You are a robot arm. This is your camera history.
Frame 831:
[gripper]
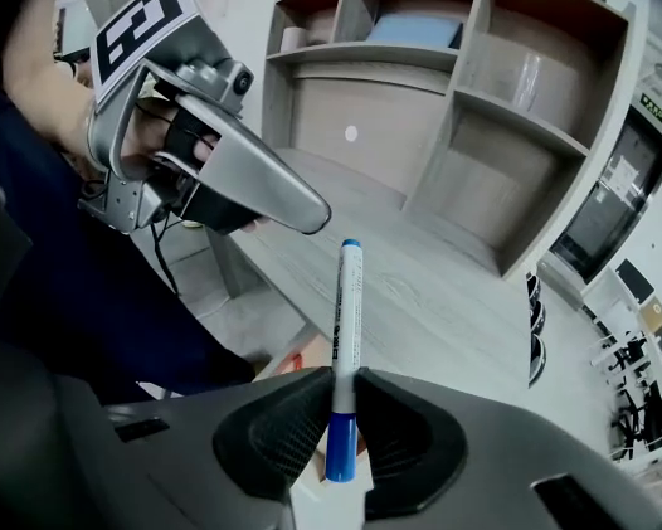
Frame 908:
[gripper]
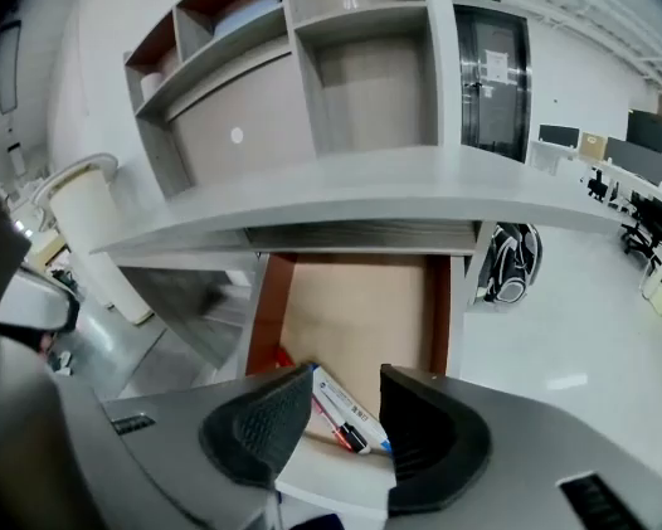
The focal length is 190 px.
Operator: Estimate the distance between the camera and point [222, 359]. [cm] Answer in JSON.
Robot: {"answer_cm": 79.7}
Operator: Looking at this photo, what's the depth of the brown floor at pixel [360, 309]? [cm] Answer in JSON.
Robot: {"answer_cm": 20.1}
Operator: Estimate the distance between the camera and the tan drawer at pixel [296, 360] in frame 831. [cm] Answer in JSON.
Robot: {"answer_cm": 30.2}
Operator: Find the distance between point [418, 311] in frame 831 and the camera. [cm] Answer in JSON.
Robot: {"answer_cm": 21.0}
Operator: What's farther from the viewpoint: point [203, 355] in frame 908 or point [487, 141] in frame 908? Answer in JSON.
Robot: {"answer": "point [487, 141] in frame 908"}
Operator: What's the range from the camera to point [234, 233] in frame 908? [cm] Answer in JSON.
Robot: {"answer_cm": 18.2}
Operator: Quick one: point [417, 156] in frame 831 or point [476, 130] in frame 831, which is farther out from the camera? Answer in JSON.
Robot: {"answer": "point [417, 156] in frame 831"}
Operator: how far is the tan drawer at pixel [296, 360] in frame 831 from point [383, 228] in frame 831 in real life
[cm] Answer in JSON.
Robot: {"answer_cm": 28.1}
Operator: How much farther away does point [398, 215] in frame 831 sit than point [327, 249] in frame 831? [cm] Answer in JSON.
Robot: {"answer_cm": 11.8}
